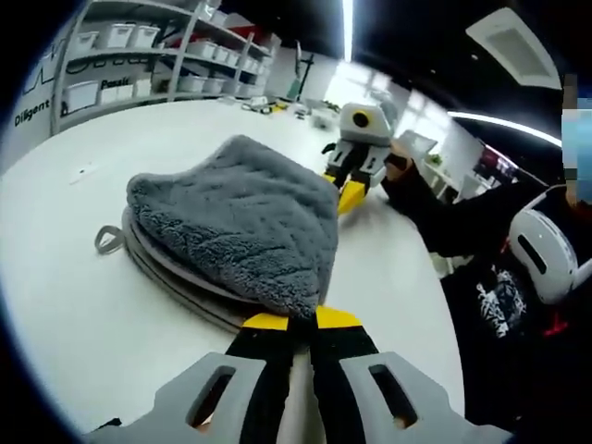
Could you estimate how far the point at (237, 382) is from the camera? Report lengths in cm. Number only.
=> 4.8
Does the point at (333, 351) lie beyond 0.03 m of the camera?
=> Yes.
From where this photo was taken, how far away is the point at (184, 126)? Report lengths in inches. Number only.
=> 17.6
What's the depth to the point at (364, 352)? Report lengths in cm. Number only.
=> 6.1
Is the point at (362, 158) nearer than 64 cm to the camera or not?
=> Yes.
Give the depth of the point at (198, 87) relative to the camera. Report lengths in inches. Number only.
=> 84.0
